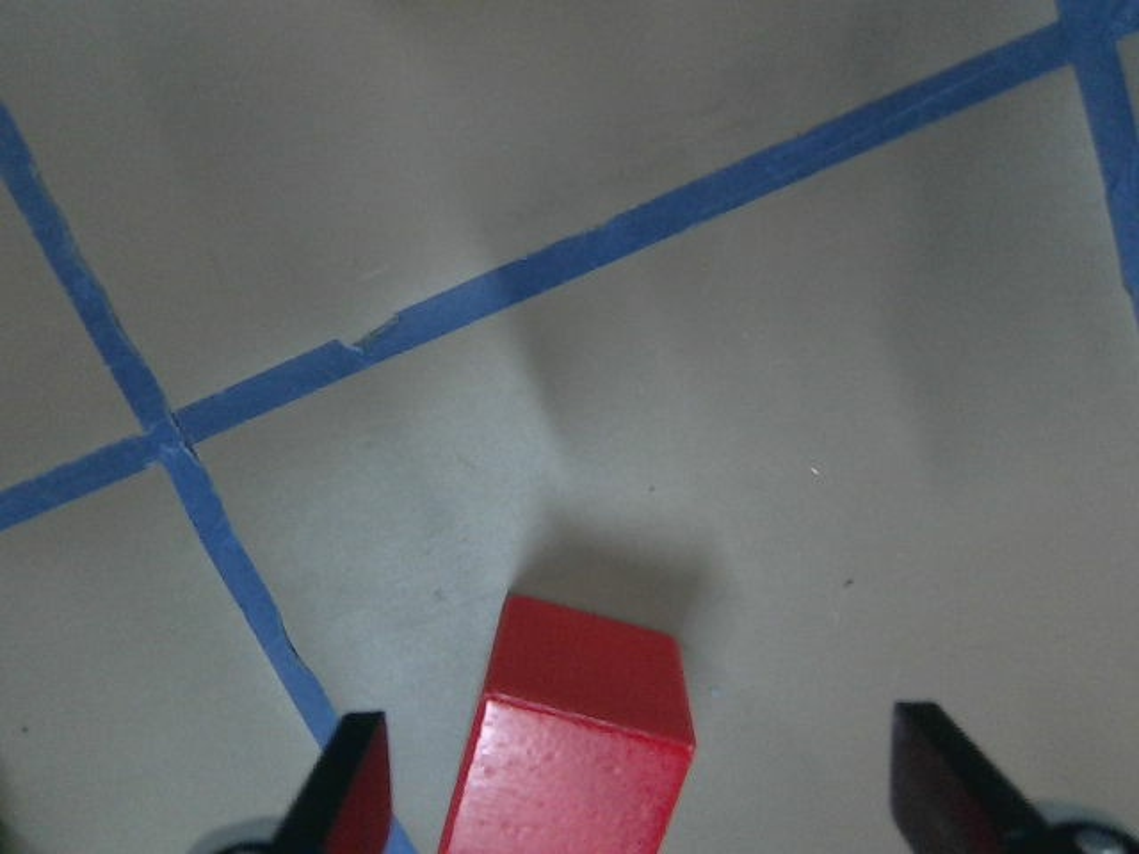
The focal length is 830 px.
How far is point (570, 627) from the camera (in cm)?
21.9
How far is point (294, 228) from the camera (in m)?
0.205
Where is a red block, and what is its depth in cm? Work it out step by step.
Location: (582, 742)
Opposite edges: (474, 722), (684, 778)
Size in pixels = √((684 - 474)² + (778 - 722)²) = 217 px
Real size ≈ 4.9 cm
Distance from the camera = focal length · real size / size in pixels = 830 · 4.9 / 217 = 18.7 cm
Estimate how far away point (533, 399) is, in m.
0.214
